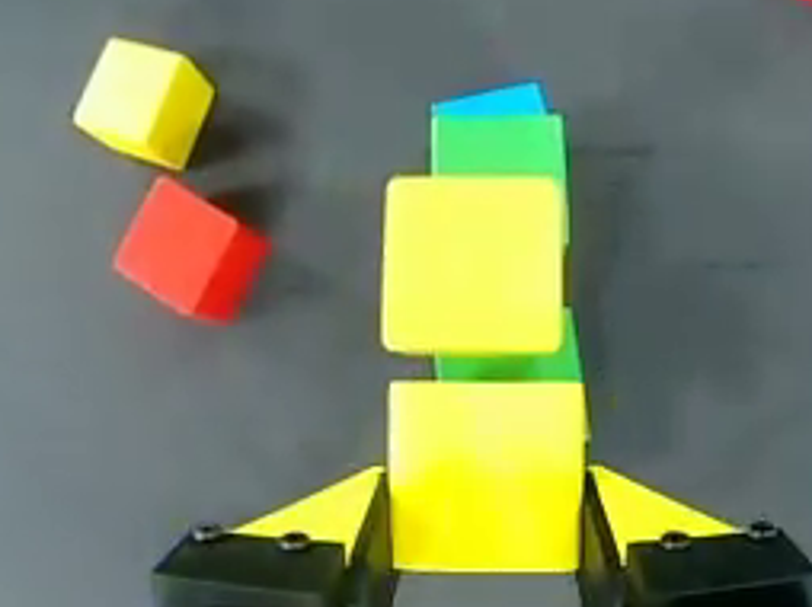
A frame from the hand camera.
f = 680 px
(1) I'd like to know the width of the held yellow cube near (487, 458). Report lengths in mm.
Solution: 29mm.
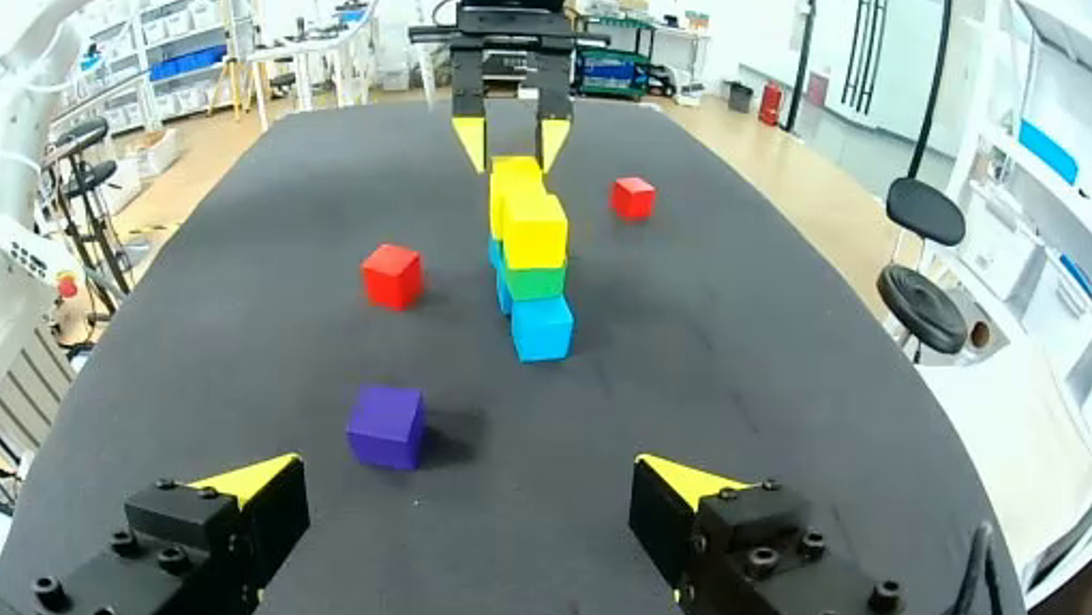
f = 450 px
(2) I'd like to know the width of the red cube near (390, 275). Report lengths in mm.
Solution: 41mm.
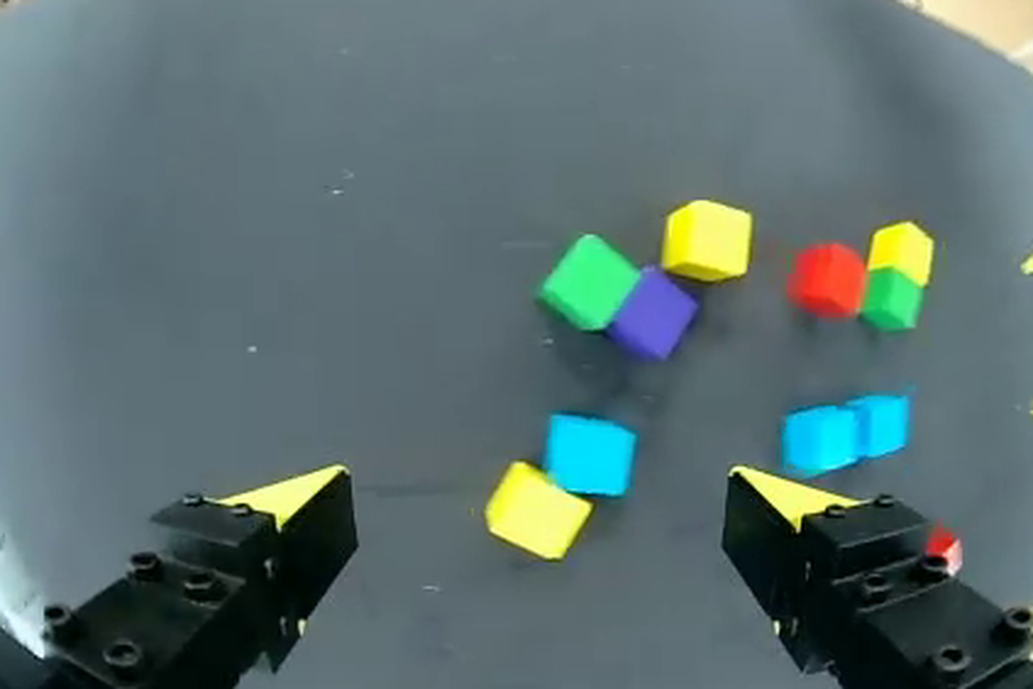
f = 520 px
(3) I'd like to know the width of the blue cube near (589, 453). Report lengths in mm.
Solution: 39mm.
